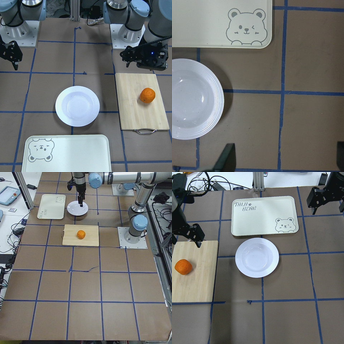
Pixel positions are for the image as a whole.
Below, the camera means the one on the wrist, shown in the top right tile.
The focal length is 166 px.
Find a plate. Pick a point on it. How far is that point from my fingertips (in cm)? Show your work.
Where the fingertips would meet: at (285, 147), depth ≈ 16.0 cm
Plate: at (187, 98), depth ≈ 47.8 cm
Ahead = object depth - fingertip depth = 47.8 - 16.0 = 31.8 cm
Right of the fingertips ≈ -26.0 cm
Down from the fingertips ≈ -1.9 cm
Distance = √(ahead² + right² + down²) = √(31.8² + (-26.0)² + (-1.9)²) = 41.1 cm
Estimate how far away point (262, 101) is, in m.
0.487
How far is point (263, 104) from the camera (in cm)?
48.7
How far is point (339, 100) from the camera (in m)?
0.490
